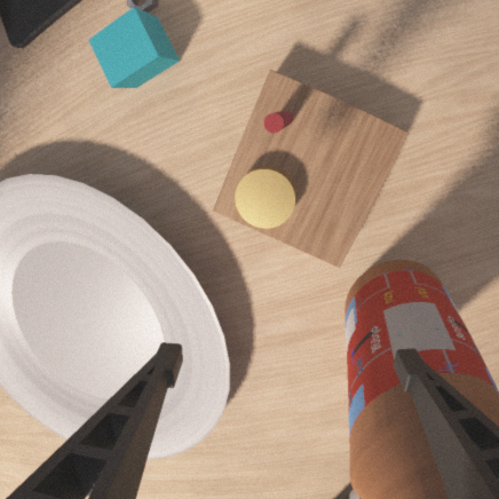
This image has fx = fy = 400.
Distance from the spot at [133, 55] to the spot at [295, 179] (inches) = 4
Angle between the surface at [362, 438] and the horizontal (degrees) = 89
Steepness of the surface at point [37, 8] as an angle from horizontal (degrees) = 0
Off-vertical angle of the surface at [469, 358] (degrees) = 1
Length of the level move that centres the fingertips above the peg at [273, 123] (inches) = 3
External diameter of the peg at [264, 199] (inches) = 1
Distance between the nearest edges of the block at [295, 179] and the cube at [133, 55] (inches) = 2
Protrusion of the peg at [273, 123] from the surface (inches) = 2
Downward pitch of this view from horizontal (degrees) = 66
